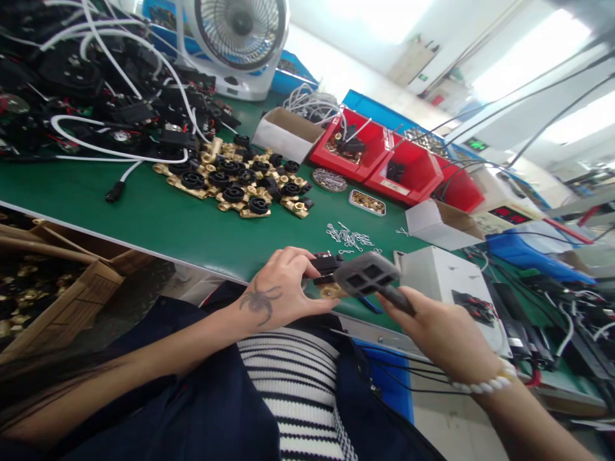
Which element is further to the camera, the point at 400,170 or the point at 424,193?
the point at 400,170

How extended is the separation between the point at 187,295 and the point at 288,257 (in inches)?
15.12

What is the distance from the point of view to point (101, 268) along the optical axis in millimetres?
390

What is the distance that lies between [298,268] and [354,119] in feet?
2.030

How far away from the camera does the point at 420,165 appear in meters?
0.666

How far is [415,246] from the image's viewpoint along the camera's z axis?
0.516m

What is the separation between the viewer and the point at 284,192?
0.386m

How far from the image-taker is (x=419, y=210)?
566mm

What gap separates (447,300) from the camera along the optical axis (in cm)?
32.8

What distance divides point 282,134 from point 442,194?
555 mm

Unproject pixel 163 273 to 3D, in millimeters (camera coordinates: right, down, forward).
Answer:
(-522, 207, 657)

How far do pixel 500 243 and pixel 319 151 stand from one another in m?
0.624

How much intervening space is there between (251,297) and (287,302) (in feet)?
0.123

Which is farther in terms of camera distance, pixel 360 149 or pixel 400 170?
pixel 400 170

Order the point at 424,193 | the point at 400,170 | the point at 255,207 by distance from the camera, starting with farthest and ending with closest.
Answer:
1. the point at 400,170
2. the point at 424,193
3. the point at 255,207

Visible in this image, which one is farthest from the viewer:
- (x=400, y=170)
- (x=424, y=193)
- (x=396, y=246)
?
(x=400, y=170)

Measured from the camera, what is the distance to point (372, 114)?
3.209 feet

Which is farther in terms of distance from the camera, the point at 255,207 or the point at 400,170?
the point at 400,170

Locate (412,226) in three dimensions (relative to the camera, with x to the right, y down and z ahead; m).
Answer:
(0.258, -0.011, 0.552)

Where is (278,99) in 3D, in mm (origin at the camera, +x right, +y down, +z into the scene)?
(-102, -570, 687)

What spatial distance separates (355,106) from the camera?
955mm

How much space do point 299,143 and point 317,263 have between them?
1.203ft

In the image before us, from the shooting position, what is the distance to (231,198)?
306mm
